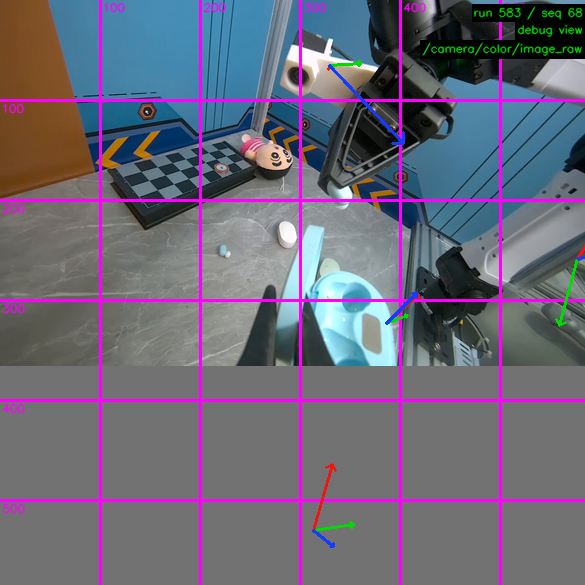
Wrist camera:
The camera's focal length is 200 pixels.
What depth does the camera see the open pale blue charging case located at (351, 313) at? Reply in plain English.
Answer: The depth is 10.1 cm.
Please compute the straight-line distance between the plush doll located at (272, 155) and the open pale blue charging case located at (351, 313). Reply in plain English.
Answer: Around 52.5 cm, point to point.
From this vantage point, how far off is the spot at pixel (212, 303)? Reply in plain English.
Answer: 34.2 cm from the camera.
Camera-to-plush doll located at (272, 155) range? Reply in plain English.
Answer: It's 60.5 cm away.
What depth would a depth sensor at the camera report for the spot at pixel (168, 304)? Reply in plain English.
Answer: The spot at pixel (168, 304) sits about 32.3 cm away.
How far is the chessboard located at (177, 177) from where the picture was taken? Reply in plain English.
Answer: Looks like 48.9 cm.
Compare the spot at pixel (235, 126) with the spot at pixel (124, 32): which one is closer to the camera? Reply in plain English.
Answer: The spot at pixel (124, 32) is the nearer one.
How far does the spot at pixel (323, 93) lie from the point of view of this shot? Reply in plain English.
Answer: It's roughly 21.1 cm from the lens.
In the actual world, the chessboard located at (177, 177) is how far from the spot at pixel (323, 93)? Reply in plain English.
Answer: About 41.4 cm.
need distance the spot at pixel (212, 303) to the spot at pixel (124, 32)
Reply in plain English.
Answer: Approximately 53.1 cm.
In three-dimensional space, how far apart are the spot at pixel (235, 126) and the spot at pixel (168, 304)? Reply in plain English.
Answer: Looks like 66.2 cm.
